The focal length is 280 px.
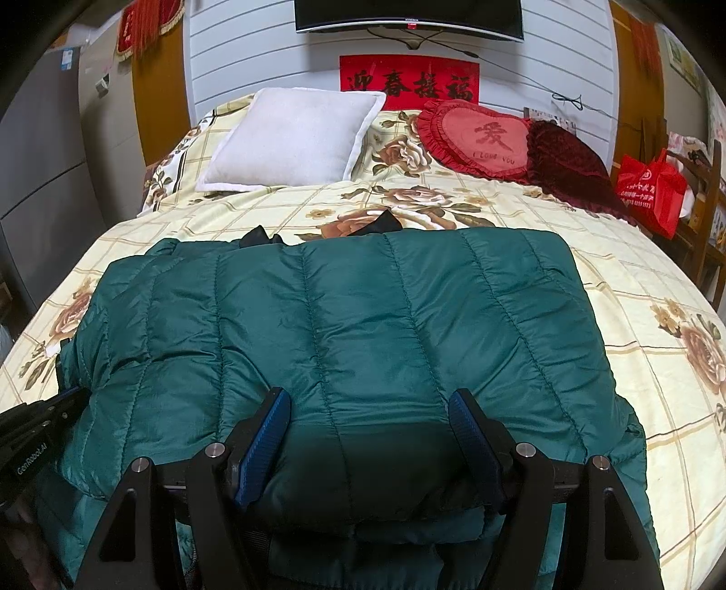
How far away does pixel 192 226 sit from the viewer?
39.3 centimetres

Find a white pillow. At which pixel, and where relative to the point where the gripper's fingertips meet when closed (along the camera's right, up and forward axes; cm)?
(295,141), offset (-16.3, 45.2, 40.5)

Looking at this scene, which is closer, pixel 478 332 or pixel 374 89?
pixel 478 332

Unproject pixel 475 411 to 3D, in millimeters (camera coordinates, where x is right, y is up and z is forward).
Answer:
(38, -31, 89)

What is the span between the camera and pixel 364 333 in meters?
0.130

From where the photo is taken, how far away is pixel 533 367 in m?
0.113

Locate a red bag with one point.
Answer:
[649, 191]

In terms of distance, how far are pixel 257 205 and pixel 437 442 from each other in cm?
49.3

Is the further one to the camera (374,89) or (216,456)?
(374,89)

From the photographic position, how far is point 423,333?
0.425 ft

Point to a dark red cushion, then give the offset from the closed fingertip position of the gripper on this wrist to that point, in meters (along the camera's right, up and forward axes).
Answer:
(567, 164), offset (0.698, 0.583, 0.534)

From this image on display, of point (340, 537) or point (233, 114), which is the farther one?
point (233, 114)

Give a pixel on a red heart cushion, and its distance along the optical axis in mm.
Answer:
(481, 141), 685 mm

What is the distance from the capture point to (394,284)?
5.73 inches

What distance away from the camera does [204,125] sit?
0.656 metres

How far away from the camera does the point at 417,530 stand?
78 millimetres

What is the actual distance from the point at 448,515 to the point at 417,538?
0.047 ft

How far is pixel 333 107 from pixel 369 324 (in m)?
0.680

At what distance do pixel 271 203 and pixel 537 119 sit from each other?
3.219 ft

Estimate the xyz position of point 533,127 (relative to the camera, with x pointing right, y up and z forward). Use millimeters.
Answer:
(584, 676, 664)

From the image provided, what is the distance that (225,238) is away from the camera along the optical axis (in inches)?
13.95
